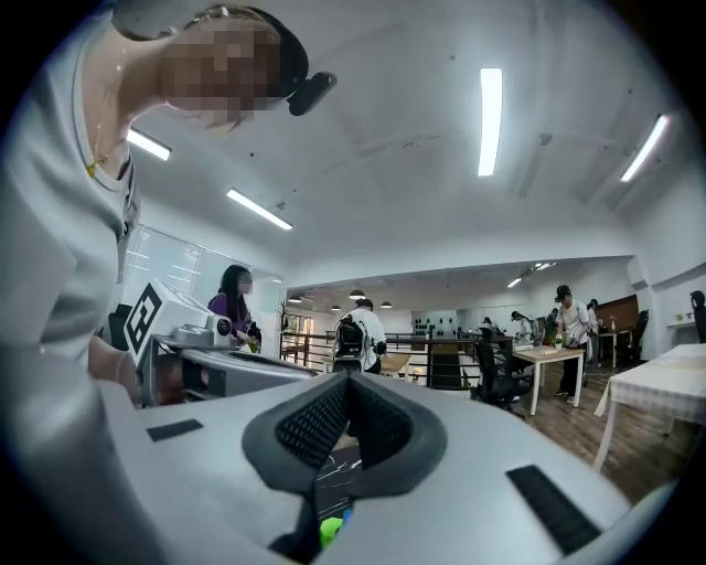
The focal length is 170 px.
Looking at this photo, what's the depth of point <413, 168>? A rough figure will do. Around 2.07 m
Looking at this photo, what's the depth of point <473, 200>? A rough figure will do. Around 2.35 m
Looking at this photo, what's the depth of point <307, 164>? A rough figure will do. Around 2.20 m
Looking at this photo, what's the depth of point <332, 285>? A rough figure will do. Around 3.40 m
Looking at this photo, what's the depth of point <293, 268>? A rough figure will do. Around 3.87 m
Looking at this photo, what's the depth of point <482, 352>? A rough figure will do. Around 1.55 m
